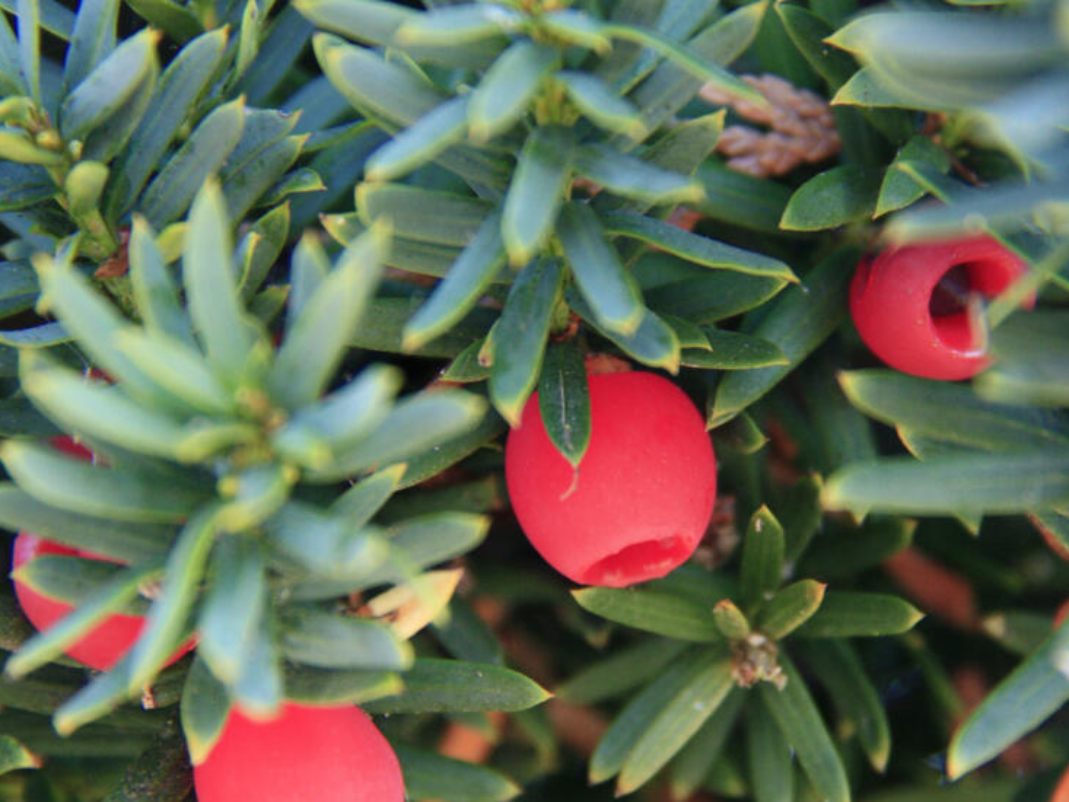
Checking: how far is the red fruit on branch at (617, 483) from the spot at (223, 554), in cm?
2.5

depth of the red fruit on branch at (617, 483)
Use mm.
115

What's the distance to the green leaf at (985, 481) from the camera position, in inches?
4.0

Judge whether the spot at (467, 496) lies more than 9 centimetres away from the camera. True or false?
true

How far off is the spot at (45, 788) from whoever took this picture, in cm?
13.4

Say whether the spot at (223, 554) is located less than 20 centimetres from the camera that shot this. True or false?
true

